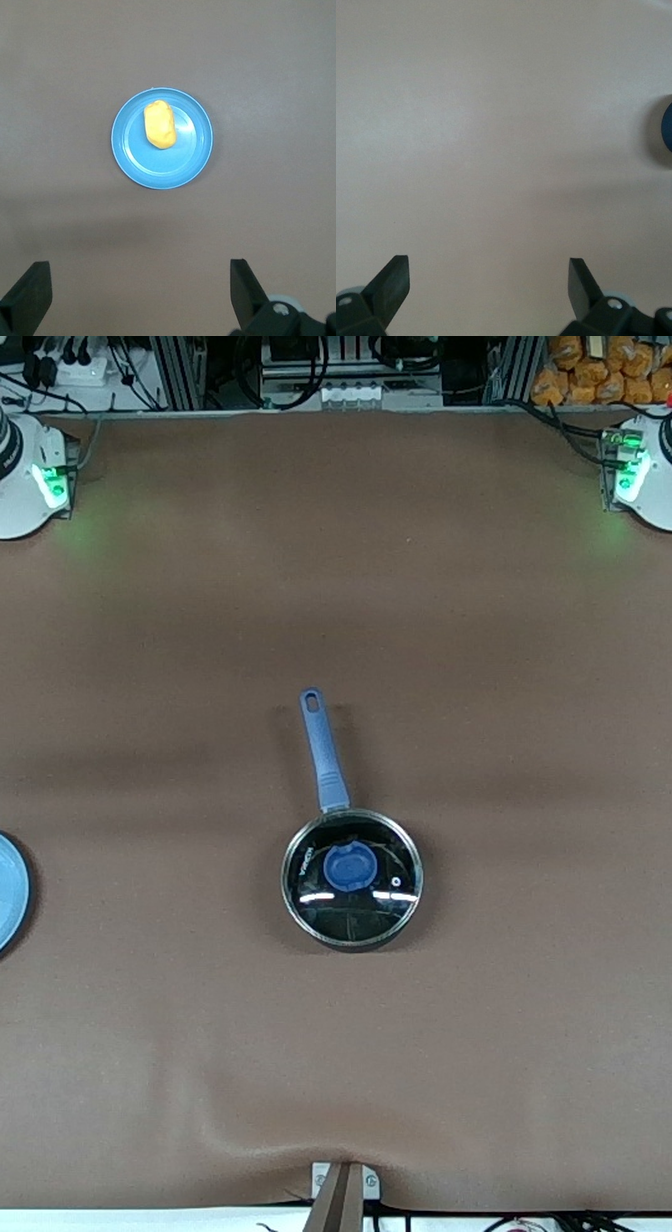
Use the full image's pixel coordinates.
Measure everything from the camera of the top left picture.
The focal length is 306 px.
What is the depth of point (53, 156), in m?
0.634
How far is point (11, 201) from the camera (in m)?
0.644
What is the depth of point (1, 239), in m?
0.648
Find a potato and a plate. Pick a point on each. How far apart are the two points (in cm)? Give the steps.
Potato: pixel (160, 124), depth ≈ 56.0 cm
Plate: pixel (186, 162), depth ≈ 60.2 cm
Gap in the image plane ≈ 8.8 cm
Depth gap = 60.2 − 56.0 = 4.2 cm
Straight-line distance = √(gap in the image plane² + depth gap²) = √(8.8² + 4.2²) = 9.8 cm
